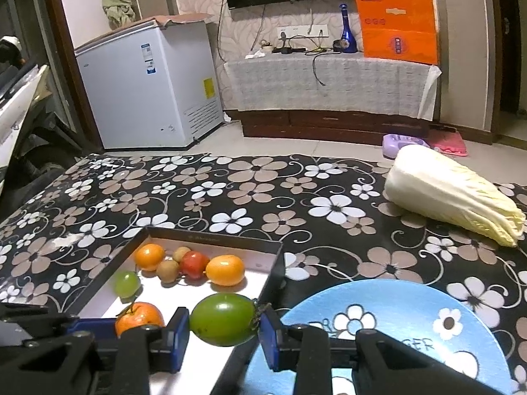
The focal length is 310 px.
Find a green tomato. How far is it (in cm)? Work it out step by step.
Pixel: (222, 317)
Edges: (222, 293), (222, 346)
Span in pixels = 346 − 293 = 53 px
Real span ≈ 2.3 cm
Distance from the camera = focal length × real span / span in pixels = 310 × 2.3 / 53 = 13.5 cm
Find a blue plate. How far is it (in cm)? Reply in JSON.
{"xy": [419, 315], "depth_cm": 22.4}
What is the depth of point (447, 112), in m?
1.497
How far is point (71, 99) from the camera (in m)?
2.012
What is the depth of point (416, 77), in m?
1.199
